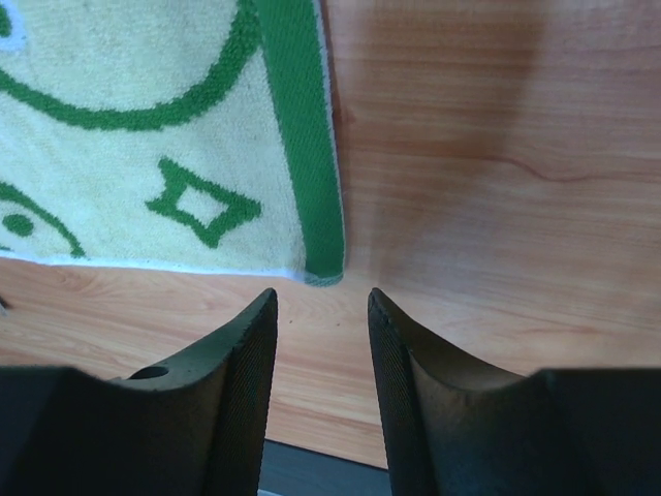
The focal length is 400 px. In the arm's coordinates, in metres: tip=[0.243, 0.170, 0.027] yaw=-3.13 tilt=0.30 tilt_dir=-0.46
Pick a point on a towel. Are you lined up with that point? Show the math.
Towel: at (168, 142)
Spot straight below the gripper: (327, 288)
Gap right in the picture ≈ -0.051 m
Gap up in the picture ≈ 0.056 m
Picture right, in the arm's axes = (cos(yaw), sin(yaw)) = (cos(-3.13), sin(-3.13)) = (-1.000, -0.012)
Picture up, in the arm's axes = (-sin(yaw), cos(yaw)) = (0.012, -1.000)
Move = gap right * picture right + gap up * picture up = -0.051 * (-1.000, -0.012) + 0.056 * (0.012, -1.000) = (0.052, -0.055) m
Goal = tip + move = (0.243, 0.170) + (0.052, -0.055) = (0.295, 0.115) m
Length of the move = sqrt(0.052^2 + (-0.055)^2) = 0.076 m
Lined up (within 0.02 m)? 0.076 >= 0.02, so no
